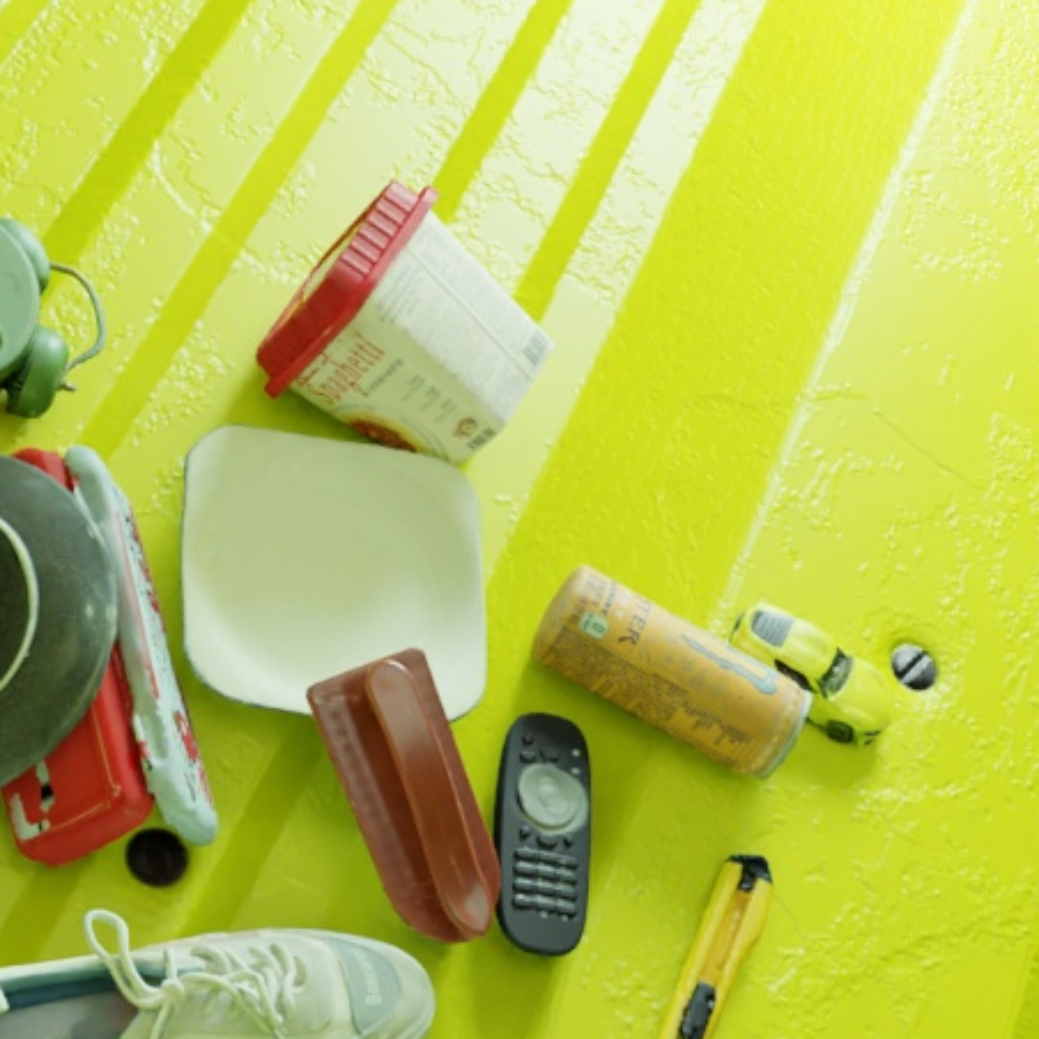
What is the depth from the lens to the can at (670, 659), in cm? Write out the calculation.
Opposite edges: (546, 609), (795, 742)
Real size across the line of sight ≈ 15.2 cm
Apparent size = sqrt((795 - 546)^2 + (742 - 609)^2) = 282 px
Focal length ≈ 2110 px
Depth = focal length * real size / apparent size = 2110 * 15.2 / 282 = 113.7 cm
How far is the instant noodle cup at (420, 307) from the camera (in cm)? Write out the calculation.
Opposite edges: (432, 190), (290, 395)
Real size across the line of sight ≈ 13.4 cm
Apparent size = sqrt((432 - 290)^2 + (395 - 190)^2) = 249 px
Depth = focal length * real size / apparent size = 2110 * 13.4 / 249 = 113.6 cm
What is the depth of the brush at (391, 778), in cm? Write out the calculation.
Opposite edges: (359, 665), (469, 940)
Real size across the line of sight ≈ 14.4 cm
Apparent size = sqrt((469 - 359)^2 + (940 - 665)^2) = 296 px
Depth = focal length * real size / apparent size = 2110 * 14.4 / 296 = 102.6 cm
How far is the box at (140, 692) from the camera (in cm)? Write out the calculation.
Opposite edges: (21, 448), (128, 836)
Real size across the line of sight ≈ 19.8 cm
Apparent size = sqrt((128 - 21)^2 + (836 - 448)^2) = 402 px
Depth = focal length * real size / apparent size = 2110 * 19.8 / 402 = 103.9 cm
